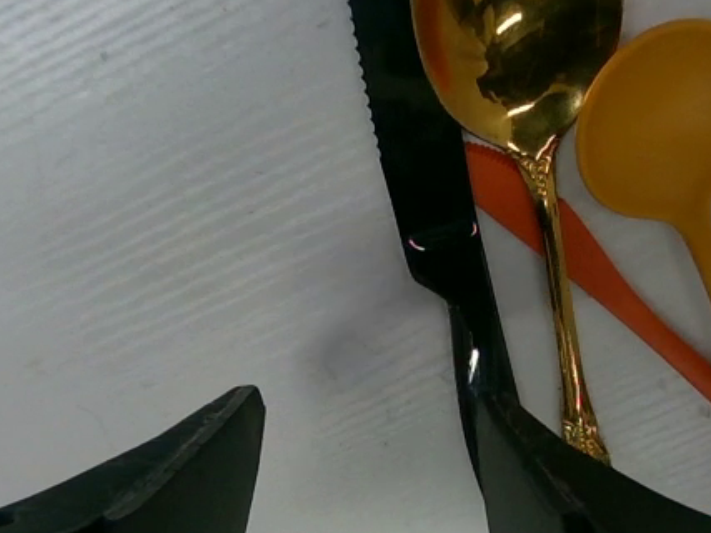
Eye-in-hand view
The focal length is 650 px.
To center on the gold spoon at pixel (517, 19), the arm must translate right.
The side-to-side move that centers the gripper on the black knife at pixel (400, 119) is 0.7 cm right.
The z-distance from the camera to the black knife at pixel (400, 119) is 14.5 cm.
